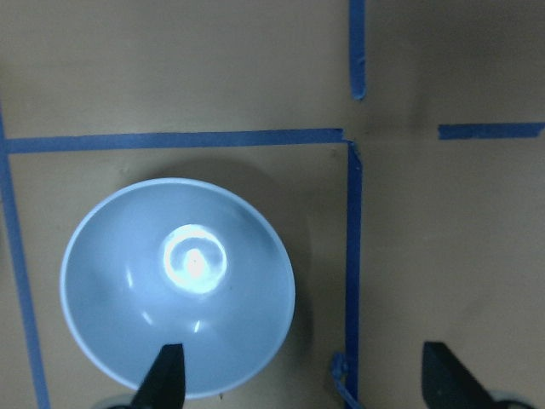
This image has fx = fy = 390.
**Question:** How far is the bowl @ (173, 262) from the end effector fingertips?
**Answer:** 14.5 cm

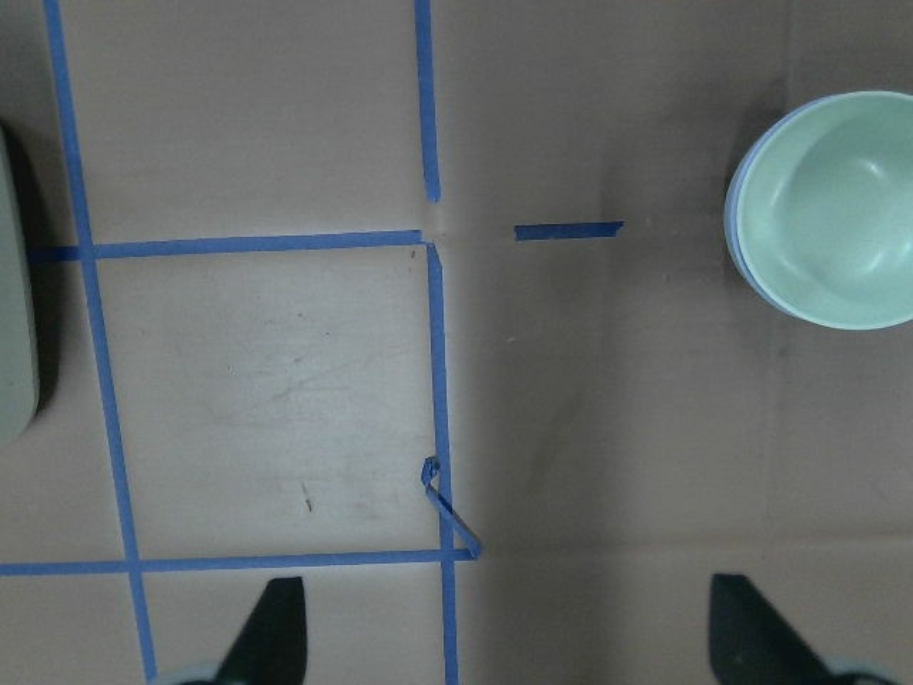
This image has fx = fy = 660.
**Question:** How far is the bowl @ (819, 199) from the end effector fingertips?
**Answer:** 38.9 cm

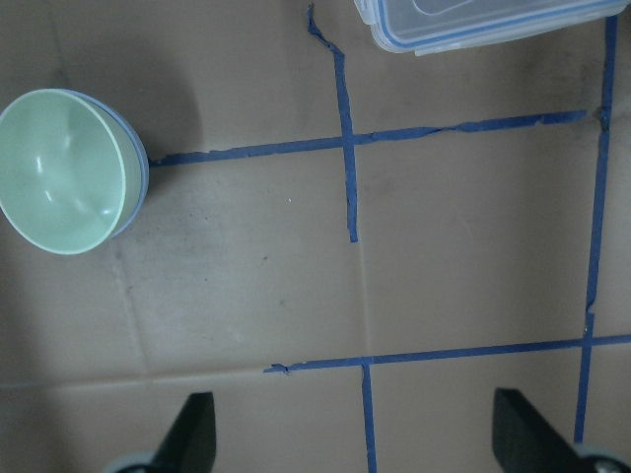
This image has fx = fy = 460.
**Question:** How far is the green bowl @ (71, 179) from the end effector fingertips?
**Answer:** 39.0 cm

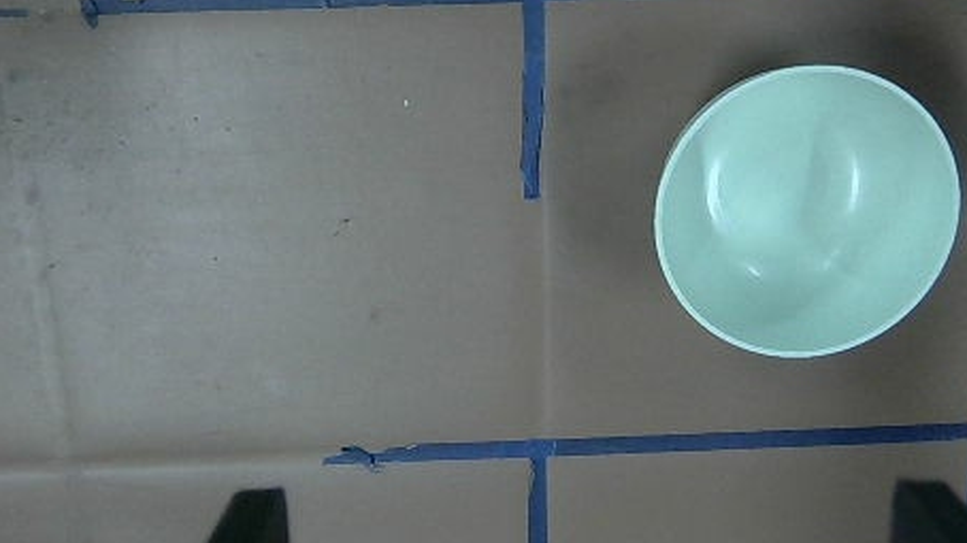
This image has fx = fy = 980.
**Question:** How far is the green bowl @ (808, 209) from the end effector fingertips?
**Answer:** 35.3 cm

